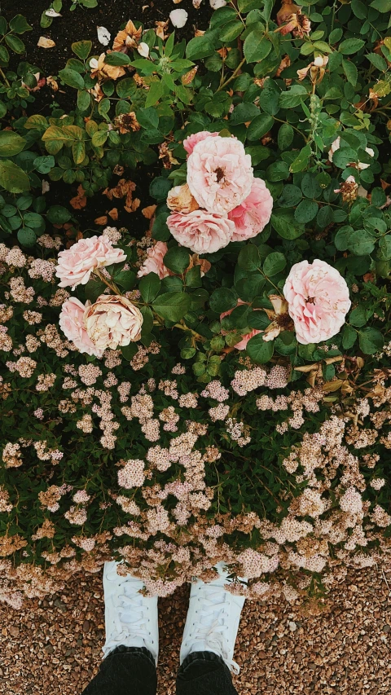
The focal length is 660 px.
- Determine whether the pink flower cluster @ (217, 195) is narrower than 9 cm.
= nope
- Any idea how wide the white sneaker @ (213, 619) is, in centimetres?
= 9.5
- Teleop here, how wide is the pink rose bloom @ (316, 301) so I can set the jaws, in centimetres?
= 9.6
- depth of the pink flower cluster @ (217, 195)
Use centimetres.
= 75.4
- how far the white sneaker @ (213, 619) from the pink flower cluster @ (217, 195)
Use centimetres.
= 79.3
